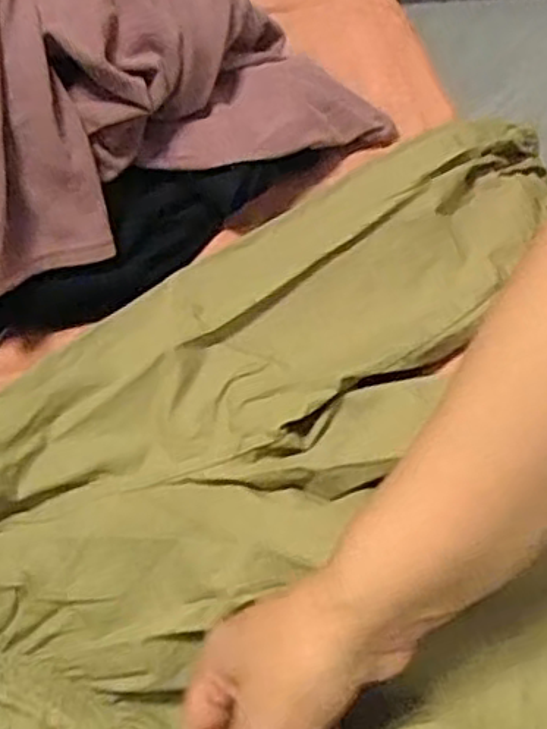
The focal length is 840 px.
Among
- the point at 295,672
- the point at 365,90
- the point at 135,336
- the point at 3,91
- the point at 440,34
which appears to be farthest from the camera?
the point at 440,34

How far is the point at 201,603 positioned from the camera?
43.9 cm

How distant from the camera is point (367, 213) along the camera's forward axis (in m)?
0.599

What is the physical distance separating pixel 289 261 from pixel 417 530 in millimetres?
267

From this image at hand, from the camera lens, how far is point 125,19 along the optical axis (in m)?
0.519

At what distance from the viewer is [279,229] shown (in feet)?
1.975

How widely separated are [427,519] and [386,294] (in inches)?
10.17

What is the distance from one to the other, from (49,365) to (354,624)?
0.269 m

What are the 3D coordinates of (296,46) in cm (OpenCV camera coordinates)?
(2.2, -29.0, 73.6)

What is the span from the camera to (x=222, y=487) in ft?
1.663

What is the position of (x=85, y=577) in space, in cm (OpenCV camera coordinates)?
(-9.9, 11.0, 45.2)

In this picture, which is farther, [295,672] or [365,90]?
[365,90]

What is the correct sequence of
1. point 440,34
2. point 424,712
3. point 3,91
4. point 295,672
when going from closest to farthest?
point 295,672 → point 424,712 → point 3,91 → point 440,34

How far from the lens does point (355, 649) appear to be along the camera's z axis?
0.357m

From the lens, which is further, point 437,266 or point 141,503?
point 437,266

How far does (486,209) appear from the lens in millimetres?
632

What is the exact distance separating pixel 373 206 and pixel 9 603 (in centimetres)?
35.3

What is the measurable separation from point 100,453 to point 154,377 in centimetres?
5.6

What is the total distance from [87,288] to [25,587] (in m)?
0.207

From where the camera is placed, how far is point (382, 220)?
1.933 feet

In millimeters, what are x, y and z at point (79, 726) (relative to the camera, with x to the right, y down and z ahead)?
(-97, 179, 442)

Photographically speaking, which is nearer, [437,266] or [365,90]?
[437,266]

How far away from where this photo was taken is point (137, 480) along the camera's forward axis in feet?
1.680
